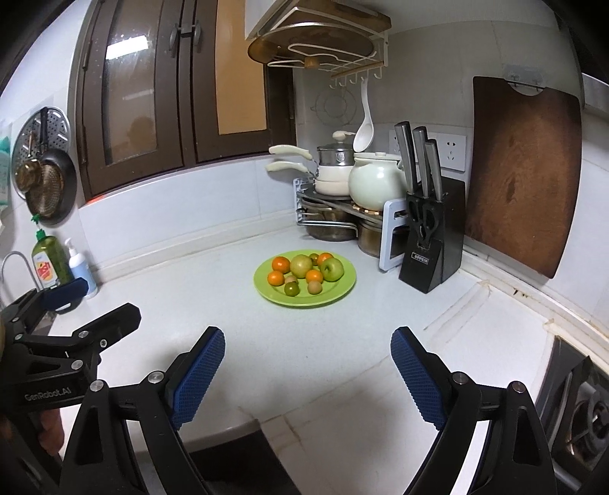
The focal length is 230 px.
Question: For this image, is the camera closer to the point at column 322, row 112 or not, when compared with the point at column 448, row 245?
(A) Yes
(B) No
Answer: B

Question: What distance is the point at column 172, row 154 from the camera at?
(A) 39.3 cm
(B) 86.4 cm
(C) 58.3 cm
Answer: C

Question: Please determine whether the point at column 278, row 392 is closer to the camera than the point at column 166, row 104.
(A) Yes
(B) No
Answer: A

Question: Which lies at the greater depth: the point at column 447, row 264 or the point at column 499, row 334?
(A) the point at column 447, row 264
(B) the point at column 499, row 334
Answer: A

